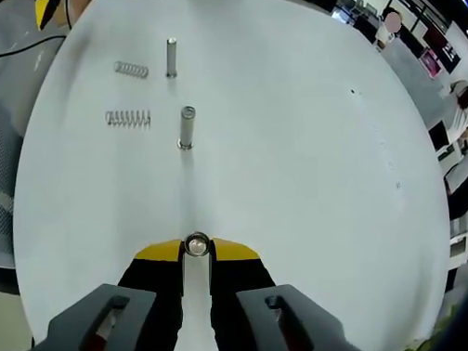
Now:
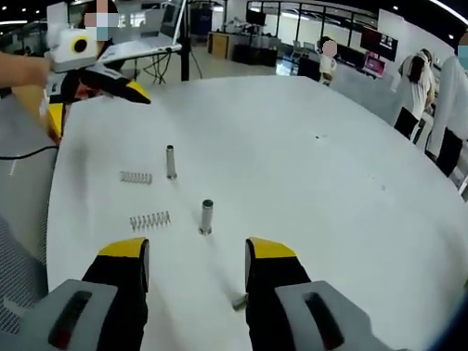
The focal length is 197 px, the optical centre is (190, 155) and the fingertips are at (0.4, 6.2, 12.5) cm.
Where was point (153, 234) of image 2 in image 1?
[128, 133]
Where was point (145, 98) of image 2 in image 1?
out of view
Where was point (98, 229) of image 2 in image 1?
[74, 121]
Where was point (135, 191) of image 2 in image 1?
[125, 84]
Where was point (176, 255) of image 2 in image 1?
[143, 165]
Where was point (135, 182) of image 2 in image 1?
[129, 74]
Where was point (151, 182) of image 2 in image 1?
[146, 77]
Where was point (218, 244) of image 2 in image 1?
[194, 166]
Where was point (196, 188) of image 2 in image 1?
[192, 94]
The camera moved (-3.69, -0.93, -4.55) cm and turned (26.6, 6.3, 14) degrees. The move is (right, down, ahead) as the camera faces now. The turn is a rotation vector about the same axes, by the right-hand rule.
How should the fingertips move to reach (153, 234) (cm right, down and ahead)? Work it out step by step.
Match in image 1: (128, 133)
Lens distortion: small
With the camera's turn undone = (128, 133) rotated by (-26.6, -6.3, -14) degrees = (105, 249)
Disparity in x = 105 - 153 = -48 px
Pixels from centre = 105 - 190 = -85 px
Depth = (focal length * move right - pixels from centre * move ahead) / disparity = (197 * (-3.69) - (-85) * (-4.55)) / (-48) = (-726.93 - 386.75) / (-48) = -1113.68 / (-48) = 23.2 cm
Right of the camera ~ -4.6 cm
Down from the camera ~ 10.0 cm
From the fingertips = (right, down, depth) - fingertips = (-4.6, 10.0, 23.2) - (0.4, 6.2, 12.5) = (-5.0, 3.8, 10.7) cm
Between the fingers? no
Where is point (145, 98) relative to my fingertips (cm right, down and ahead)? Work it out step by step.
Match in image 1: out of view, so can't triangulate
Depth ~ 29.6 cm
Right of the camera ~ -7.1 cm
Down from the camera ~ -8.9 cm
From the fingertips = (right, down, depth) - fingertips = (-7.1, -8.9, 29.6) - (0.4, 6.2, 12.5) = (-7.5, -15.1, 17.1) cm
Between the fingers? no
